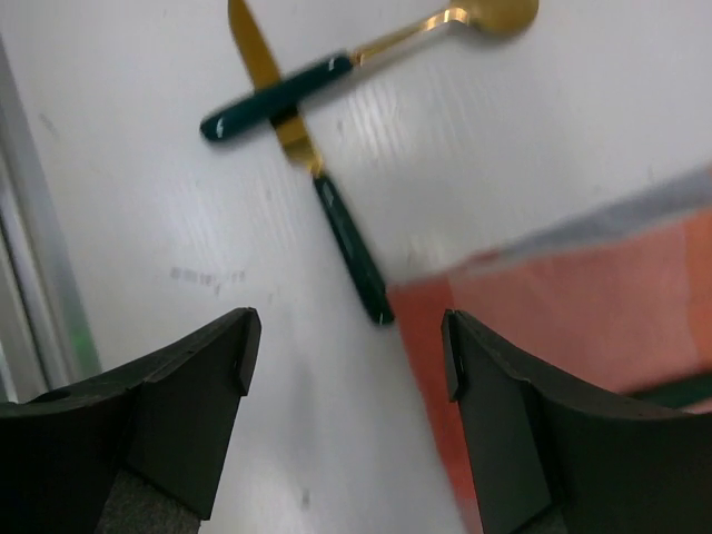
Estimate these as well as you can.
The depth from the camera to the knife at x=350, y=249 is 21.5 centimeters.
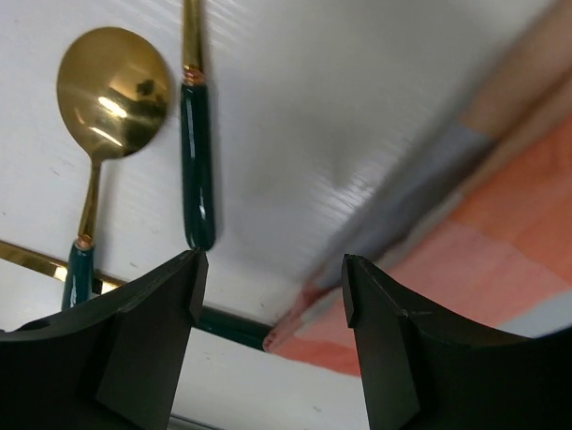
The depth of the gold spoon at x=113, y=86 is 13.6 centimeters.
